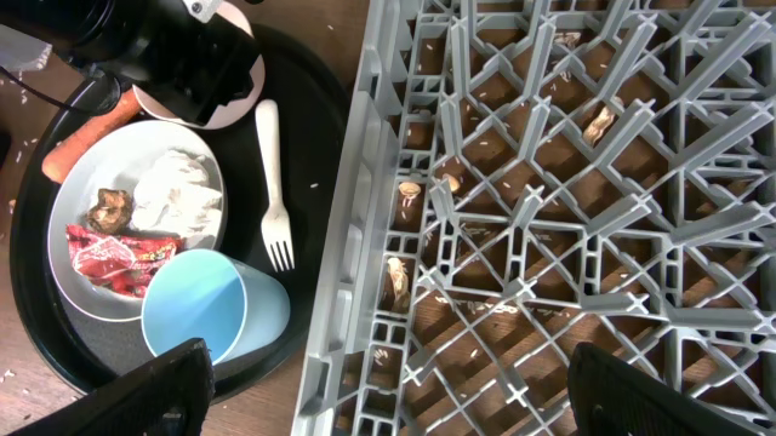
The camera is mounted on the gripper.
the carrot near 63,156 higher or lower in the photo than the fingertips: higher
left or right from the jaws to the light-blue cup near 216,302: left
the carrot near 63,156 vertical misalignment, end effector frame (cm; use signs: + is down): 3.2
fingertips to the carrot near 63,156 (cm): 43.3
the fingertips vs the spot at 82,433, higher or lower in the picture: higher
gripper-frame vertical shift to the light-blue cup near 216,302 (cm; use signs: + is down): 11.8
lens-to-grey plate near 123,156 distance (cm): 38.4
